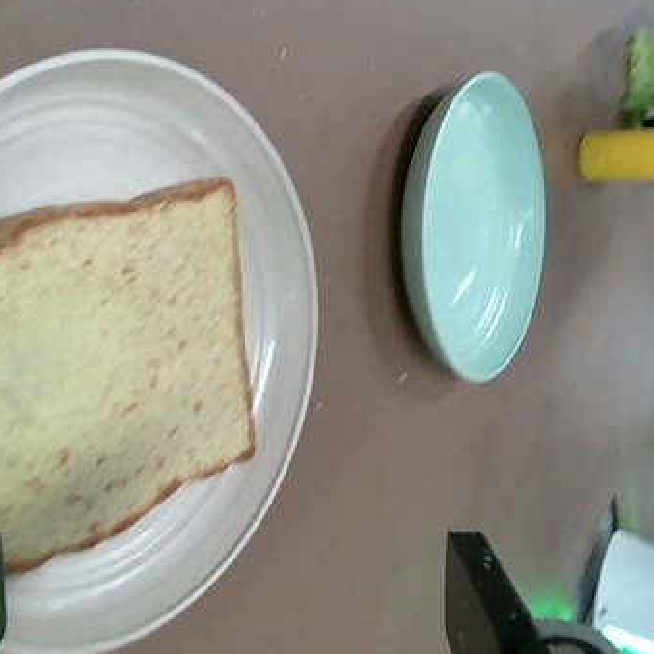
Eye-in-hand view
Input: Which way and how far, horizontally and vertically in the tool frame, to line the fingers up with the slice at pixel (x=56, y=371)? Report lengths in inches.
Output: left 2.3 / up 0.9
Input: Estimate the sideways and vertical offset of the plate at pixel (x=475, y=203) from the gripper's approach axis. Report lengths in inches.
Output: right 5.8 / up 2.9
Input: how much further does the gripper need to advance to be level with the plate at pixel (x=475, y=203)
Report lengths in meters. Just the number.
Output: 0.355
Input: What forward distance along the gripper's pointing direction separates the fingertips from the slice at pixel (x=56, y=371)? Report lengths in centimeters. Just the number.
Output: 7.2
